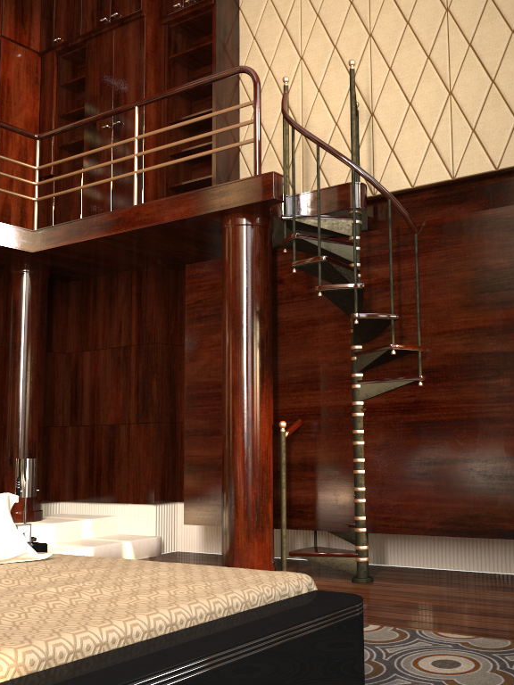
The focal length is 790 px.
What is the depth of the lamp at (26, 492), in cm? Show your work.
Edges: (27, 457), (29, 544)
Physical size ≈ 41.0 cm
Apparent size = sqrt((29 - 27)^2 + (544 - 457)^2) = 87 px
Depth = focal length * physical size / apparent size = 790 * 41.0 / 87 = 372.3 cm
